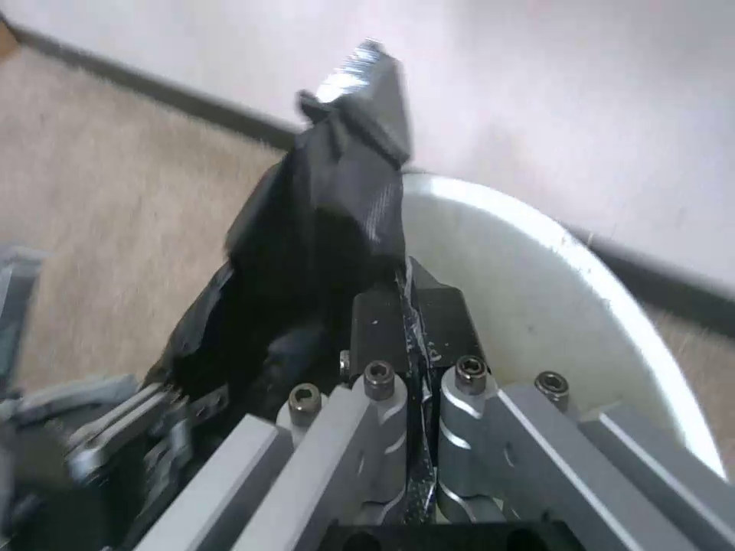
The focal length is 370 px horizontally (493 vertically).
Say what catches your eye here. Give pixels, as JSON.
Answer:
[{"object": "trash bag", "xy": [322, 246]}]

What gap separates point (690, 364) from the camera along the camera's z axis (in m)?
0.411

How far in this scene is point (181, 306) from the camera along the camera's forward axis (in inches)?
22.41
